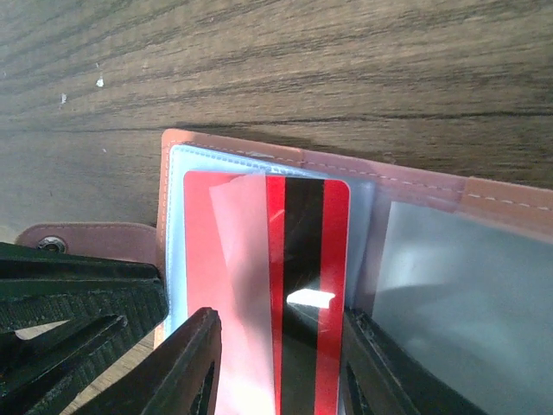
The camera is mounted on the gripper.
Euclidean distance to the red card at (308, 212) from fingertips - 35 mm
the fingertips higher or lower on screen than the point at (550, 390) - higher
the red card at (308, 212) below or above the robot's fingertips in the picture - above
